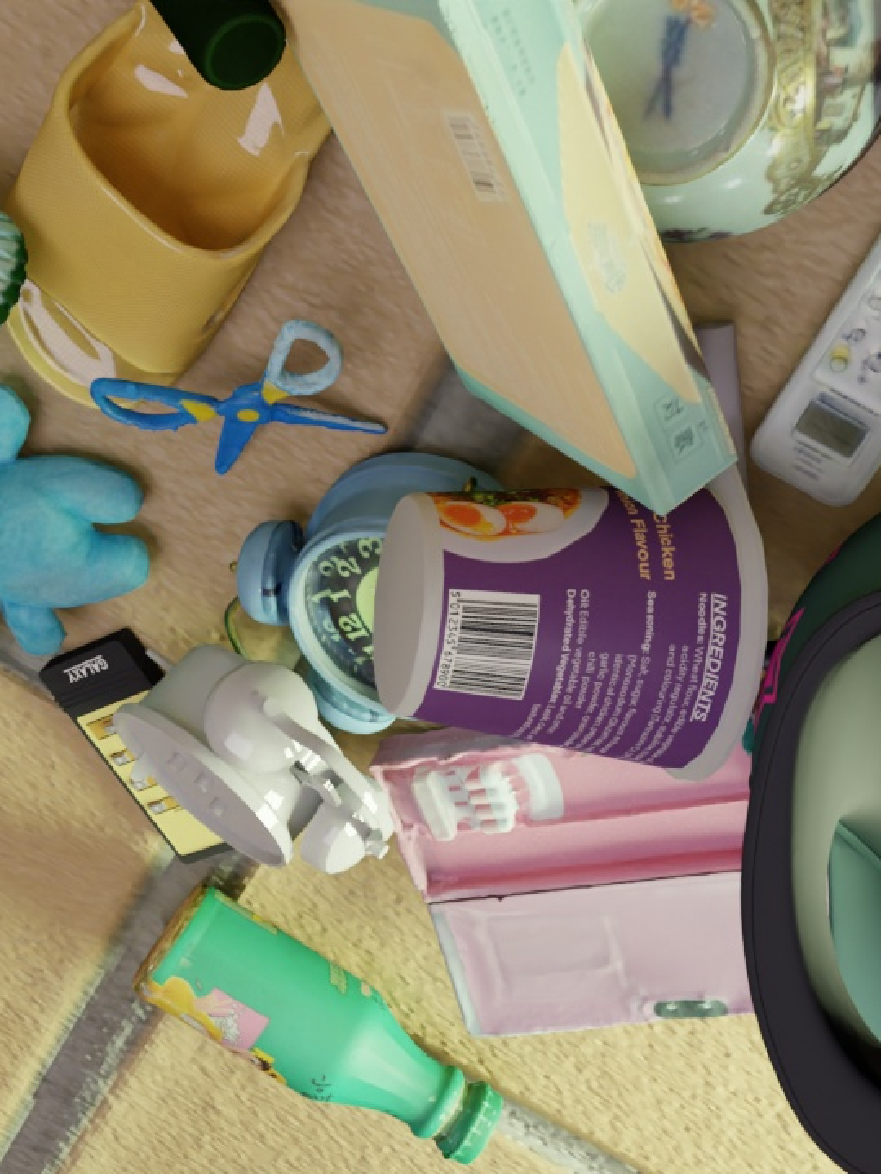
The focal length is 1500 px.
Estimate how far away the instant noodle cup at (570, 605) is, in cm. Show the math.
Edge pixels: (371, 622), (766, 622)
Real size parallel to the image plane ≈ 15.1 cm
Size in the image = 766 − 371 = 395 px
Depth = focal length × real size / size in the image = 1500 × 15.1 / 395 = 57.3 cm
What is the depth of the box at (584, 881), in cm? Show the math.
Edge pixels: (372, 766), (750, 766)
Real size parallel to the image plane ≈ 18.4 cm
Size in the image = 750 − 372 = 378 px
Depth = focal length × real size / size in the image = 1500 × 18.4 / 378 = 73.0 cm
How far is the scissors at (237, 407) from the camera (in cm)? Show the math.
Edge pixels: (99, 410), (341, 348)
Real size parallel to the image plane ≈ 10.6 cm
Size in the image = √((341 − 99)² + (410 − 348)²) = 250 px
Depth = focal length × real size / size in the image = 1500 × 10.6 / 250 = 63.6 cm
